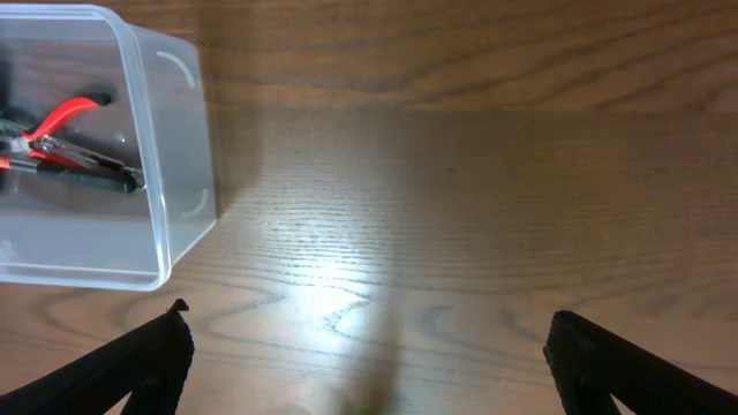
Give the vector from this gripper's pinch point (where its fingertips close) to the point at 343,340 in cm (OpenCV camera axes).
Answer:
(-2.3, 10.3, 28.6)

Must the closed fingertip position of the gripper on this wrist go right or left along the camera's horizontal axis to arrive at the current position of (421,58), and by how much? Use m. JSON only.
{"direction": "right", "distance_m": 0.043}

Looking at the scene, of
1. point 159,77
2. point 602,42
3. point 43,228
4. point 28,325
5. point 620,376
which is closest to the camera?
point 620,376

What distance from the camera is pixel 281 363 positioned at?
40.1 cm

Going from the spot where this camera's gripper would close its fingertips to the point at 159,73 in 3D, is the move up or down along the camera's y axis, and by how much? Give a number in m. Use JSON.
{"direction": "up", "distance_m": 0.123}

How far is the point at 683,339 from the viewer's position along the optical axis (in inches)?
13.21

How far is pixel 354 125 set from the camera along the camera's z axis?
30.9 cm

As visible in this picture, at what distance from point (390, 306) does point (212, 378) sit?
0.228 meters

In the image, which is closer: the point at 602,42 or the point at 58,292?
the point at 602,42

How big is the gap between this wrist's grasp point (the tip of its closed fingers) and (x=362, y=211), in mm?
240

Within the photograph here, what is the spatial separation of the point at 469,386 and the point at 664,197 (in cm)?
24.8

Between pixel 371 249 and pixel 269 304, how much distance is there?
0.407 ft

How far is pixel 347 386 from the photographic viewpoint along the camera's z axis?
1.313 feet

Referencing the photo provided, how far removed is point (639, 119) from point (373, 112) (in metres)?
0.203

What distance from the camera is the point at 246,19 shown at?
0.292 metres

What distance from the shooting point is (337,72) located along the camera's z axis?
0.297m

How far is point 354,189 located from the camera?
1.073 ft

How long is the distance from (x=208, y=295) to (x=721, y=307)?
474mm

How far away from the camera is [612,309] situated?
0.334 m

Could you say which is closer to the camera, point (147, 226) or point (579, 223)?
point (579, 223)

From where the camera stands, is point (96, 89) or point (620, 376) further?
point (96, 89)

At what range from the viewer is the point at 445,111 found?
297 millimetres

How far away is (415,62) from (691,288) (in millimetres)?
305

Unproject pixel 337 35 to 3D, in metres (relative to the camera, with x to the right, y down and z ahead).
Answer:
(-0.022, -0.132, 0.288)

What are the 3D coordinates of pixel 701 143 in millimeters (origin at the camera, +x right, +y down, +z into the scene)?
(256, -47, 282)

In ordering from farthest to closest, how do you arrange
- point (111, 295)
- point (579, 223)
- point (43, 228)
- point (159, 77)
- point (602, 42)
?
point (111, 295), point (43, 228), point (579, 223), point (602, 42), point (159, 77)

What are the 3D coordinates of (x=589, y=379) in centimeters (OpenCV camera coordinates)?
(4.6, 3.6, 7.6)
